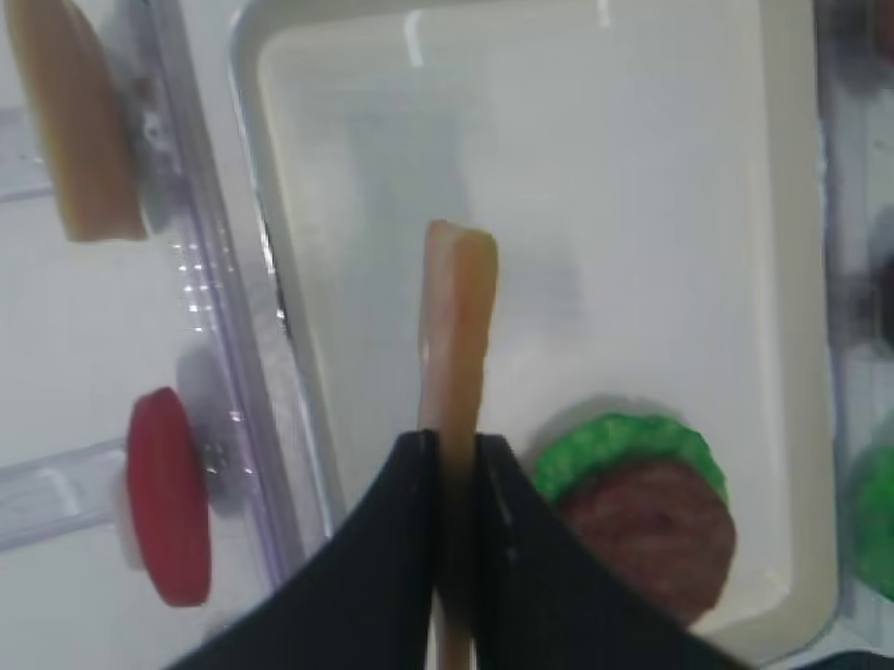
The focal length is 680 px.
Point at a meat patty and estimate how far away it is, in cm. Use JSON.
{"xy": [650, 517], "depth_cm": 30.2}
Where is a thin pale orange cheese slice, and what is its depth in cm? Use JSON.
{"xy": [76, 108], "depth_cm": 20.4}
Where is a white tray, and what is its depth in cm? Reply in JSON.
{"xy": [629, 140], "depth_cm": 31.7}
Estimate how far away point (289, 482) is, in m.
0.302
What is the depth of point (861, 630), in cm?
38.6
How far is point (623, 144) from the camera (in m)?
0.317
